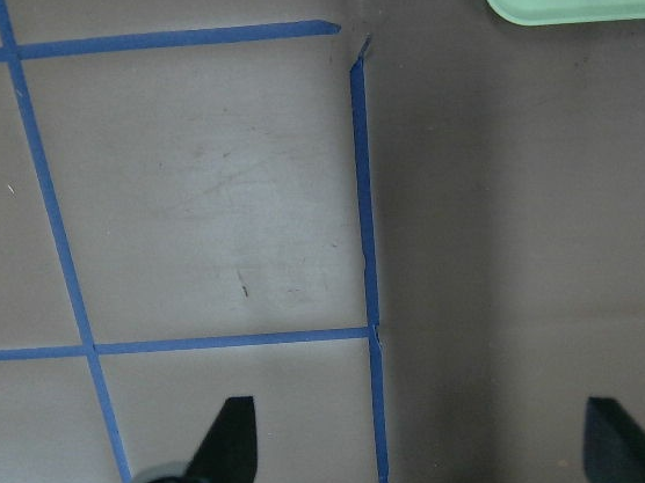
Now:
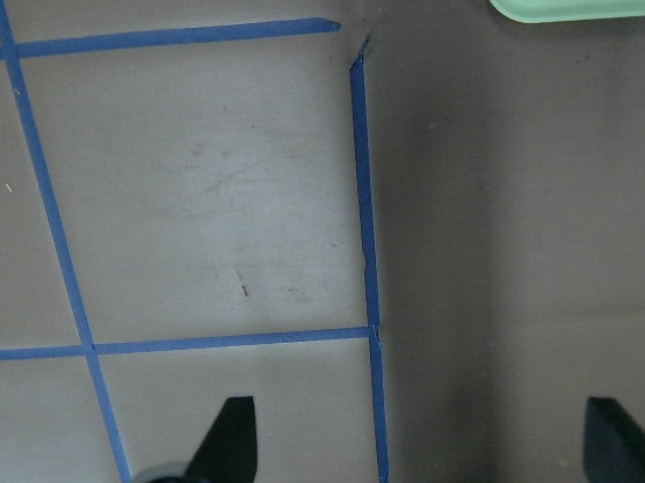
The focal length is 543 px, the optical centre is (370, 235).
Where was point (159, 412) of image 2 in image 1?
[160, 412]
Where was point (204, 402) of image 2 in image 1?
[205, 402]
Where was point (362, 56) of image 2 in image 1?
[362, 58]
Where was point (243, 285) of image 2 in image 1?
[243, 285]
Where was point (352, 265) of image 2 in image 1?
[352, 266]
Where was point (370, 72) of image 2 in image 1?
[370, 74]
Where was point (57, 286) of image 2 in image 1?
[58, 287]
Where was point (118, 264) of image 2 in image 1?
[119, 265]
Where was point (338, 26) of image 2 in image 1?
[338, 28]
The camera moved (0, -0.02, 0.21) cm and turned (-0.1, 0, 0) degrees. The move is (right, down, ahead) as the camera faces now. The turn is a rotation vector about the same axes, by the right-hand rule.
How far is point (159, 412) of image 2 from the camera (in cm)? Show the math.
Same point in image 1: (160, 412)
Lens distortion: small
With the camera's turn undone = (160, 412) rotated by (0.1, 0, 0) degrees = (160, 411)
Parallax in x = 160 − 159 = 1 px, too small to triangulate
Depth ≈ 48.7 cm
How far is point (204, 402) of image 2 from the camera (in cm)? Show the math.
Same point in image 1: (205, 402)
Lens distortion: small
With the camera's turn undone = (205, 402) rotated by (0.1, 0, 0) degrees = (205, 401)
Parallax in x = 205 − 204 = 1 px, too small to triangulate
Depth ≈ 48.3 cm
